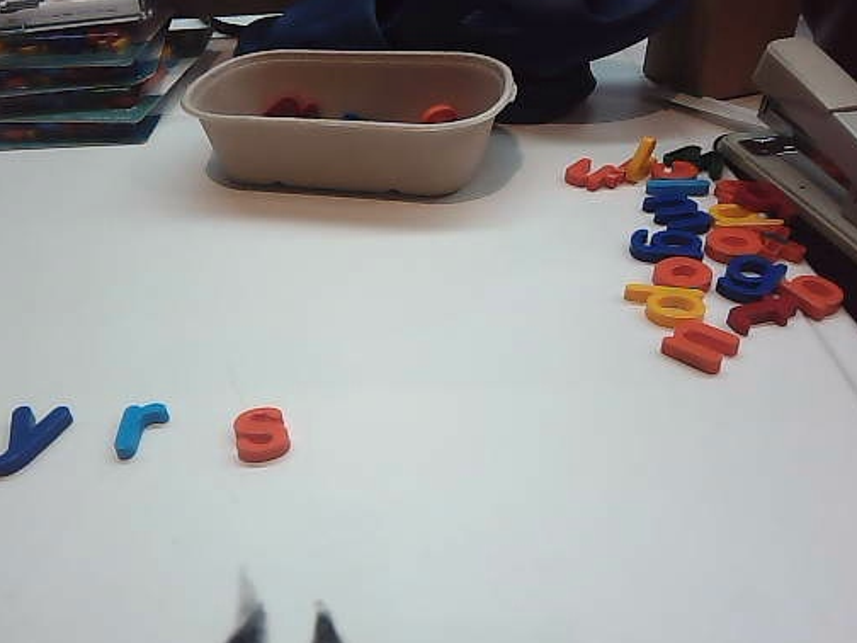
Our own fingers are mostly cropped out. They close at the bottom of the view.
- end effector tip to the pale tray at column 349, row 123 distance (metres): 0.342
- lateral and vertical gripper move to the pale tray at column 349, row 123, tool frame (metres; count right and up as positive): (-0.003, -0.041)
